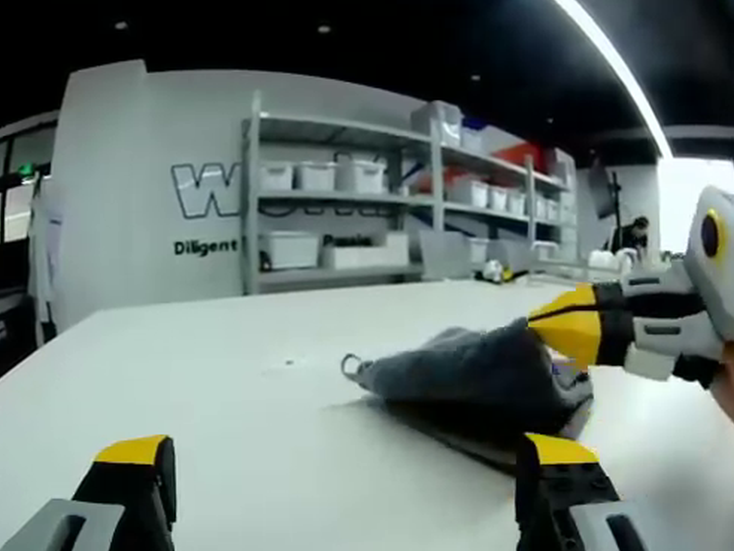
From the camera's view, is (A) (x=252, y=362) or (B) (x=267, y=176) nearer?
(A) (x=252, y=362)

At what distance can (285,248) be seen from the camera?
2272 millimetres

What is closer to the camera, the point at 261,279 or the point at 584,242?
the point at 261,279

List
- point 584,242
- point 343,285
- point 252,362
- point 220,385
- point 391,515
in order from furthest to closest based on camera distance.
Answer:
1. point 584,242
2. point 343,285
3. point 252,362
4. point 220,385
5. point 391,515

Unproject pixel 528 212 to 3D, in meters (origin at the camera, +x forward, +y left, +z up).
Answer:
(3.327, -1.898, 0.759)

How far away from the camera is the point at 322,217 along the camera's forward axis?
9.225 feet

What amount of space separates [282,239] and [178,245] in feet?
2.912

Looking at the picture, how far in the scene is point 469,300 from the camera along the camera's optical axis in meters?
0.847

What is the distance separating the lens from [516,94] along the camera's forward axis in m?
3.013

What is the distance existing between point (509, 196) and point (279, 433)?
3564mm

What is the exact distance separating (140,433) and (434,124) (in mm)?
2845

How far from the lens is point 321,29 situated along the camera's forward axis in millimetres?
1920

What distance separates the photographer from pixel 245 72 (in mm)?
2345

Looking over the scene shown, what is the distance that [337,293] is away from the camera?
3.243 ft

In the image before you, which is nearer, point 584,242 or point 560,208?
point 560,208

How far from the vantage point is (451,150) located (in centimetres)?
276.3

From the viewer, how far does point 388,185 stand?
313.9cm

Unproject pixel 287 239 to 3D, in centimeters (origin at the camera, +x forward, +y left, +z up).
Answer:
(226.4, 58.0, 26.7)

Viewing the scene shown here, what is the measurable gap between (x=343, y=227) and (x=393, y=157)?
94.4 cm

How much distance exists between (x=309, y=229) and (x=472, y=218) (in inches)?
81.78

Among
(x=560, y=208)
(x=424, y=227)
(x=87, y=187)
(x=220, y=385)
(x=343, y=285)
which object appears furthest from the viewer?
(x=560, y=208)

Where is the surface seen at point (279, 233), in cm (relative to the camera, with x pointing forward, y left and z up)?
(222.0, 62.5, 30.8)

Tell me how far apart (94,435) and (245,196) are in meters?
2.480
